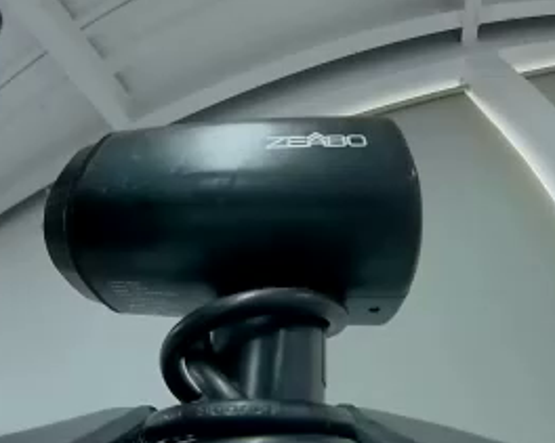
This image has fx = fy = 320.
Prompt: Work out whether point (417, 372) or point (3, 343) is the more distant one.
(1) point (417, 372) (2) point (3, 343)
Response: (2) point (3, 343)

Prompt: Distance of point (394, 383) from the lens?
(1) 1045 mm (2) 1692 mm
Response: (1) 1045 mm

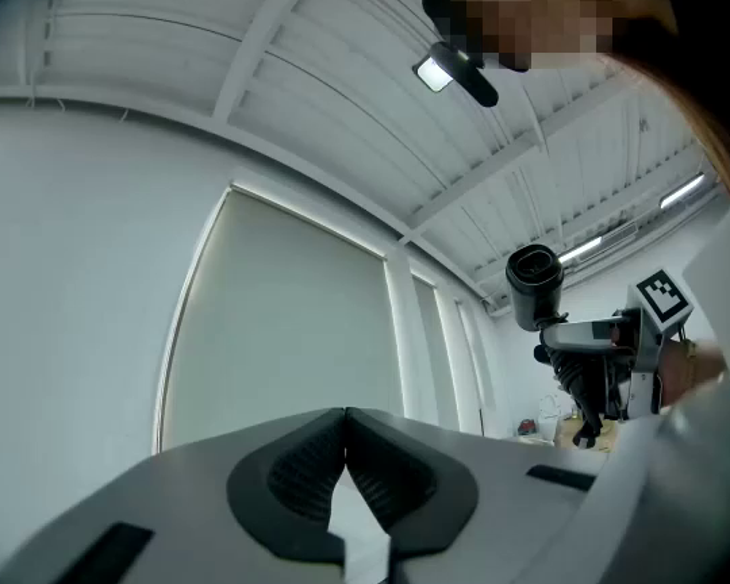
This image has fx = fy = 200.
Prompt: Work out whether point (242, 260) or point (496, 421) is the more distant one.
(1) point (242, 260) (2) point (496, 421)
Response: (2) point (496, 421)

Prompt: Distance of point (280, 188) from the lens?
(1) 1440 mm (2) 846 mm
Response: (1) 1440 mm

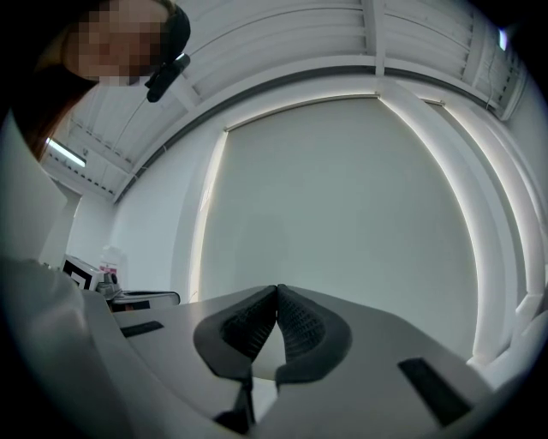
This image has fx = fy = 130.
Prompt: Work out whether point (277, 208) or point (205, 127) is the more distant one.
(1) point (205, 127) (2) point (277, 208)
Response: (1) point (205, 127)

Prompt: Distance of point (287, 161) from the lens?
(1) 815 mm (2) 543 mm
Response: (1) 815 mm

